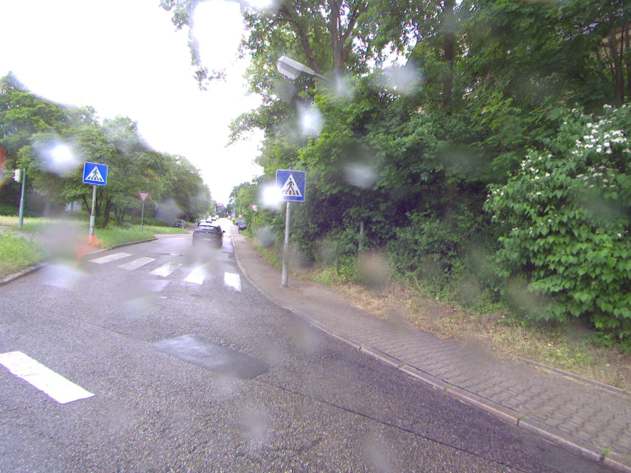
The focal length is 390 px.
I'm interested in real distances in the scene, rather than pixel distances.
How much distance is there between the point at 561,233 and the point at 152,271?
10.3 metres

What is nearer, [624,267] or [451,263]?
[624,267]

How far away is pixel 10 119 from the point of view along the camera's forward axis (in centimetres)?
3719

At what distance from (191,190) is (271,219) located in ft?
187

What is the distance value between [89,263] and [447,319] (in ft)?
32.8

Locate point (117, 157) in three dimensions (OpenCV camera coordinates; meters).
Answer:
(-9.60, -3.70, 19.40)

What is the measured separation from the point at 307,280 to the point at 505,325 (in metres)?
6.42

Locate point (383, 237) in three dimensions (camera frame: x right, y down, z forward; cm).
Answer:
(192, 2, 1084)

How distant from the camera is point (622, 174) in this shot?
17.8 ft

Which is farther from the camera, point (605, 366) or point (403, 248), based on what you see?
point (403, 248)

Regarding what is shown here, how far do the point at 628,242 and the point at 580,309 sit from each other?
1.13 metres

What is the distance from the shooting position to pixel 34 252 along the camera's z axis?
32.6ft

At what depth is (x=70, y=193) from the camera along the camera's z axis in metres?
18.3

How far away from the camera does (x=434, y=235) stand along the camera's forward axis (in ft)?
28.4

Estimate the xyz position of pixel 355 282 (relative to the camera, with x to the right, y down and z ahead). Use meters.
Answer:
(1.12, 1.23, 10.64)

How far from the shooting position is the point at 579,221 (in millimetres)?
5449

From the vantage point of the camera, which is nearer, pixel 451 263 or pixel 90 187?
pixel 451 263

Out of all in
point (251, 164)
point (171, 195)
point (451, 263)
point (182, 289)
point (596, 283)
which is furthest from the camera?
point (171, 195)

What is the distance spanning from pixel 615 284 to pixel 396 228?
18.8 feet

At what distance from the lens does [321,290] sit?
419 inches

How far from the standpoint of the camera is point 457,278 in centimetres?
810

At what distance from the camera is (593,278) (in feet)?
17.6

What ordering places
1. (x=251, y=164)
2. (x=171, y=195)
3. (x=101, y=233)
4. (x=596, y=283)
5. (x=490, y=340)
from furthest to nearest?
1. (x=171, y=195)
2. (x=251, y=164)
3. (x=101, y=233)
4. (x=490, y=340)
5. (x=596, y=283)
